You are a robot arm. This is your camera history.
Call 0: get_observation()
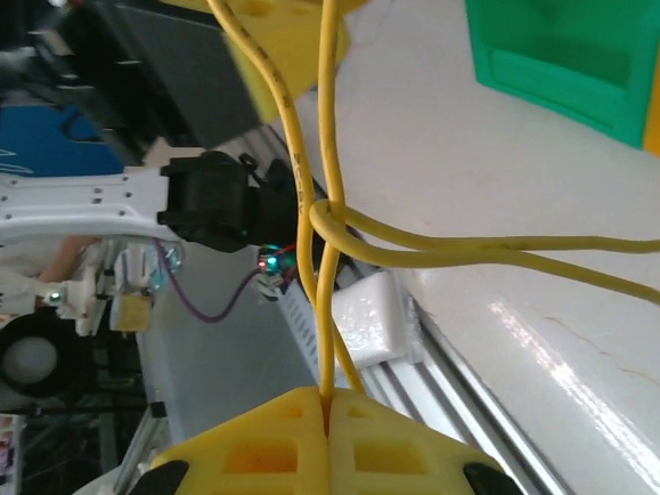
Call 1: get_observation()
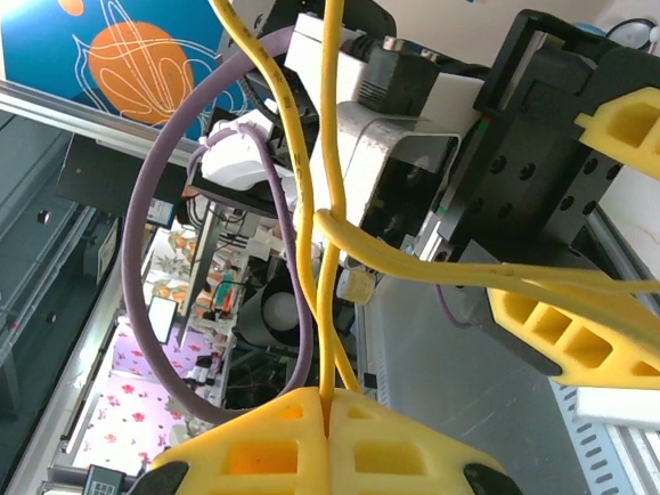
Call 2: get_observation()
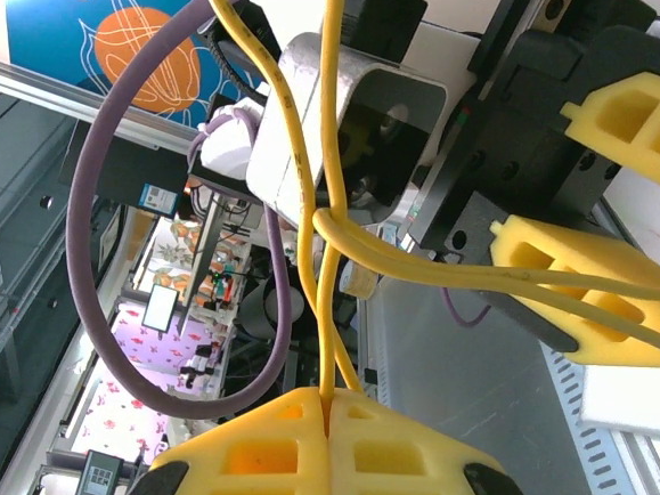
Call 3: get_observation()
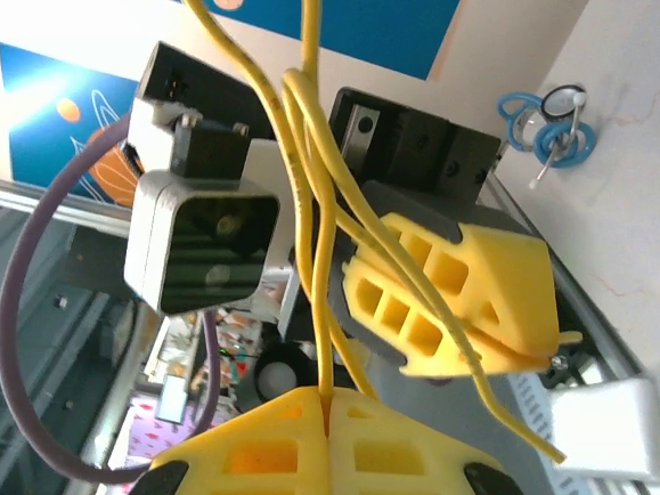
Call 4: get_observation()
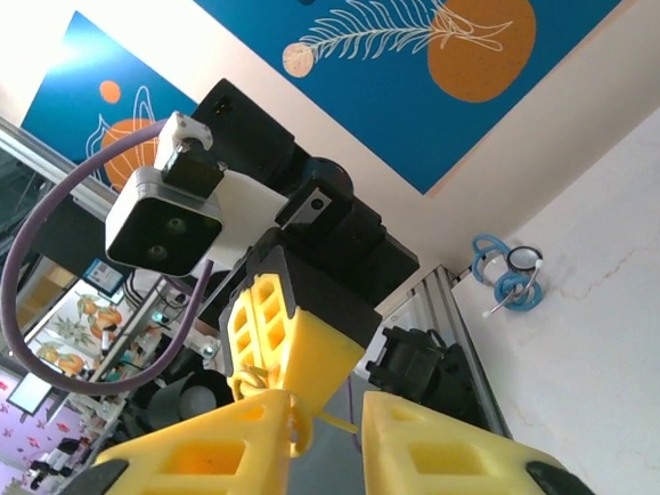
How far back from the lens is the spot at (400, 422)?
~7.5 cm.

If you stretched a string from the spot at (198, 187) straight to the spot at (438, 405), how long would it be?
~46.2 cm.

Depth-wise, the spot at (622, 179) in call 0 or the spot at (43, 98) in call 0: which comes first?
The spot at (43, 98) in call 0.

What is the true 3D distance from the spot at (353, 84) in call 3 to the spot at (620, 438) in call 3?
~53.9 cm.

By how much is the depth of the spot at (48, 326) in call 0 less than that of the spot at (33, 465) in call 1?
341.0 cm.

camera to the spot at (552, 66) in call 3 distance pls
~58.7 cm.

